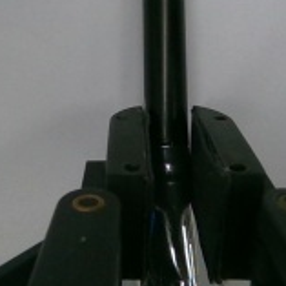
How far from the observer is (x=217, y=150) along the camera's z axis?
8.0 cm

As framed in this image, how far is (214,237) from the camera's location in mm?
80

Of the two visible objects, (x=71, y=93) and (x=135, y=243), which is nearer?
(x=135, y=243)

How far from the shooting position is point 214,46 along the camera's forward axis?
117 mm

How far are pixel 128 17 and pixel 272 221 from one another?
0.251 feet

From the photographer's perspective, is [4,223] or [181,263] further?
[4,223]

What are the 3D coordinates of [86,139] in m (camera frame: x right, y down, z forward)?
(-0.017, -0.001, 0.117)

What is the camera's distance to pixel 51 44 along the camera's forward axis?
0.117m

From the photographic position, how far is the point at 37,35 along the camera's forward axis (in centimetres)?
11.7

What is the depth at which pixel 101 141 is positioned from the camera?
117 millimetres

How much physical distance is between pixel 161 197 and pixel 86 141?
3.5cm

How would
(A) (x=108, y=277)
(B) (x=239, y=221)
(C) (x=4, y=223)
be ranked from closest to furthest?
1. (A) (x=108, y=277)
2. (B) (x=239, y=221)
3. (C) (x=4, y=223)

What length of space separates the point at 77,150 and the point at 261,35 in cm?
6.4

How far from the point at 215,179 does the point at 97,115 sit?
0.168 ft

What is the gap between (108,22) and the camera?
11.7 centimetres

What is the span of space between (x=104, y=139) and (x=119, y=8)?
0.131 feet

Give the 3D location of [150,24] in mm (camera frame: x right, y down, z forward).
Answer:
(2, -28, 92)

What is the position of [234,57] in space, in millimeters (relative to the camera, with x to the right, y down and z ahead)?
(27, -26, 117)

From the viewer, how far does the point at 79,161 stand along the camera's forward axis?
0.117 m

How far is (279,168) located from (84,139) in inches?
2.26

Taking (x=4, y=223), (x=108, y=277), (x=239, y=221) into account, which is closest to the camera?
(x=108, y=277)

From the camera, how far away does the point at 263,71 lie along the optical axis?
0.384ft

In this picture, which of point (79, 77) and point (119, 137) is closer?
point (119, 137)
